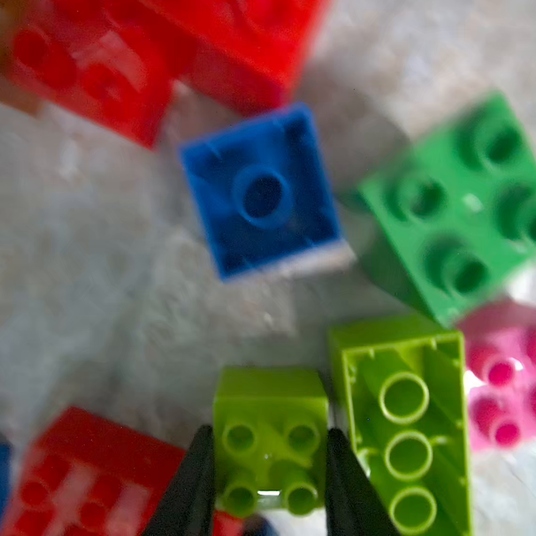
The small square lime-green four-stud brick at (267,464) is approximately 31 mm in width.
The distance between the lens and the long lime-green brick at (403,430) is 93 mm.
